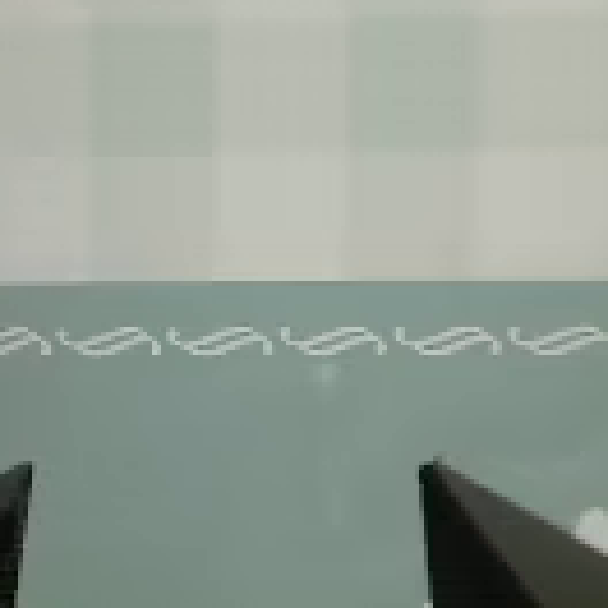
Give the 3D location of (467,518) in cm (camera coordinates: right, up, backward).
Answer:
(2.6, -3.5, -17.5)

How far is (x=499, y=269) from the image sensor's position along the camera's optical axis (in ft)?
1.090

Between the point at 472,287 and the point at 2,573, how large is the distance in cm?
19.6

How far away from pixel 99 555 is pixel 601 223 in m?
0.192

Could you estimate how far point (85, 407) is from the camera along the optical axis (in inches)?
13.36

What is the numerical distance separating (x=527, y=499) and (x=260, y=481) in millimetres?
85

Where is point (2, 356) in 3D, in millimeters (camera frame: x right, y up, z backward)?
(-98, -17, -337)

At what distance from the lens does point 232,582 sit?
13.68 inches

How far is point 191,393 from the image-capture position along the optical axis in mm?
339

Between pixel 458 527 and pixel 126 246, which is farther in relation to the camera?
pixel 126 246

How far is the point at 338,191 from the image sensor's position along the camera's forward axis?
1.080ft

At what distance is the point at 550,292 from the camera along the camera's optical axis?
1.093ft

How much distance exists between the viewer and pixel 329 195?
0.329 m

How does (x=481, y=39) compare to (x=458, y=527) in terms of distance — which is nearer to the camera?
(x=458, y=527)

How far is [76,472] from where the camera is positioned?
1.124ft

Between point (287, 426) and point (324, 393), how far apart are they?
16mm

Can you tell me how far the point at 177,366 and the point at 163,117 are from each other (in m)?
0.079

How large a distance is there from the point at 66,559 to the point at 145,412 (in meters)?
0.057

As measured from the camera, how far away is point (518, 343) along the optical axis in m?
0.336

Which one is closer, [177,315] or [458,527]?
[458,527]

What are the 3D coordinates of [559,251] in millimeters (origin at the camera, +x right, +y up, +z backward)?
(78, 16, -331)
